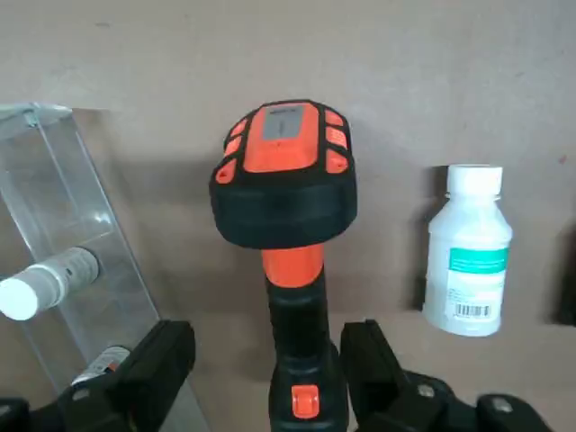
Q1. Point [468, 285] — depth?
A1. 198 mm.

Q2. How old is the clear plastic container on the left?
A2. The photo can't show its age.

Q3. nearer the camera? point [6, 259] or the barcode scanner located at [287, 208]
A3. The barcode scanner located at [287, 208].

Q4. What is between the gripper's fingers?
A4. The handle of a black and orange handheld device.

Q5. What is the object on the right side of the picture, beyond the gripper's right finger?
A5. It is a white plastic bottle with a green and white label.

